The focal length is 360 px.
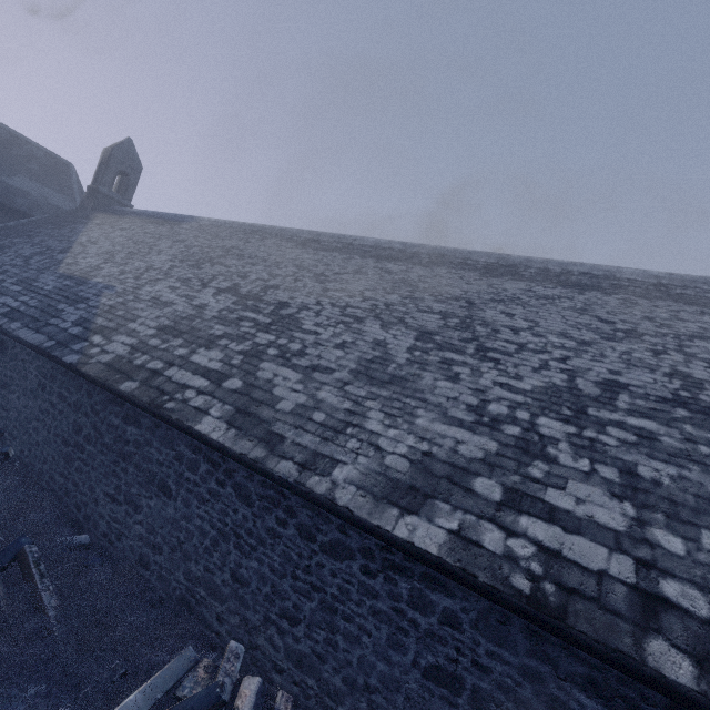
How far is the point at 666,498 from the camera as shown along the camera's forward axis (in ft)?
13.5

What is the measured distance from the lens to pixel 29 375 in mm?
8219

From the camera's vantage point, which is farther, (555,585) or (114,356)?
(114,356)

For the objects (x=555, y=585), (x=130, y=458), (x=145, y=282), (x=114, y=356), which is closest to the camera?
(x=555, y=585)

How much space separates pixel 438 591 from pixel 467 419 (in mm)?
2317

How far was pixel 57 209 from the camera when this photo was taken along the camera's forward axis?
2100 cm

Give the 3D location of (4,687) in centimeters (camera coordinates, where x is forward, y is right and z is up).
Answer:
(382, -377, -358)

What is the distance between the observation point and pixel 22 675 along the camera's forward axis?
12.7 feet

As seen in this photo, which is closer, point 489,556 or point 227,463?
point 489,556

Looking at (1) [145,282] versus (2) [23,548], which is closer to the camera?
(2) [23,548]

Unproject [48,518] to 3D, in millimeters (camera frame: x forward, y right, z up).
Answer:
(6438, -5562, -2967)

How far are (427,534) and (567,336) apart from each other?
524 cm

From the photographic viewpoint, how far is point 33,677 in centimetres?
411

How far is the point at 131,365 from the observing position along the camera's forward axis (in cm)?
707

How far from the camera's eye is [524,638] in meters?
3.48

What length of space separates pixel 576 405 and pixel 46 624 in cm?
776

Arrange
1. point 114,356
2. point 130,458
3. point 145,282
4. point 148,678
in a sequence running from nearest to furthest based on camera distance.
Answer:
point 148,678 → point 130,458 → point 114,356 → point 145,282

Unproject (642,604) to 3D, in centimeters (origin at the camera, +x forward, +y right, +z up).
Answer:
(331, 268, -232)

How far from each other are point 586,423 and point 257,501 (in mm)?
4857

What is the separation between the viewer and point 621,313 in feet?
25.5

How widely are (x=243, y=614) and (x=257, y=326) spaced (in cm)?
531

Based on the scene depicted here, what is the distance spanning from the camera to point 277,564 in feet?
15.6

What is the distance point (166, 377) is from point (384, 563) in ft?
16.5
